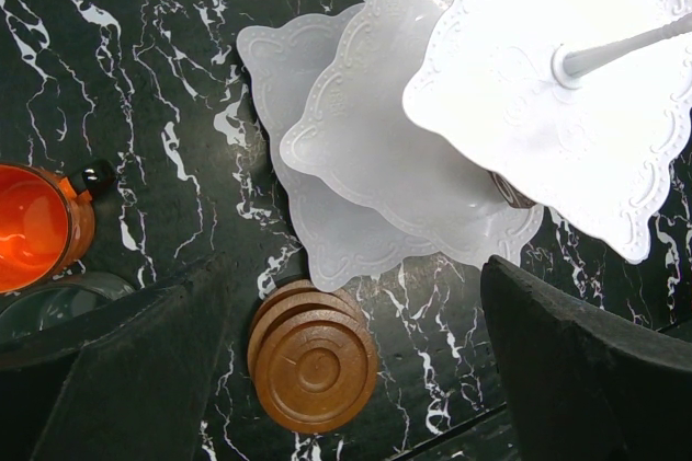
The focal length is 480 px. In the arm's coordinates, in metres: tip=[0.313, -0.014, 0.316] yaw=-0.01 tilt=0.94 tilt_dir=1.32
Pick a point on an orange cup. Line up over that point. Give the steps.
Orange cup: pixel (3, 220)
Spot straight below the gripper: (256, 230)
Error right in the image ≈ -0.196 m
Error up in the image ≈ 0.009 m
Image right, in the arm's axes = (cos(yaw), sin(yaw)) = (cos(-0.01), sin(-0.01)) = (1.000, -0.010)
Image up, in the arm's axes = (-sin(yaw), cos(yaw)) = (0.010, 1.000)
Move = error right * image right + error up * image up = -0.196 * (1.000, -0.010) + 0.009 * (0.010, 1.000) = (-0.196, 0.011) m
New position = tip + move = (0.313, -0.014) + (-0.196, 0.011) = (0.117, -0.003) m
Length of the move = sqrt((-0.196)^2 + 0.011^2) = 0.196 m
Lined up before the move (within 0.02 m)? 0.196 >= 0.02, so no
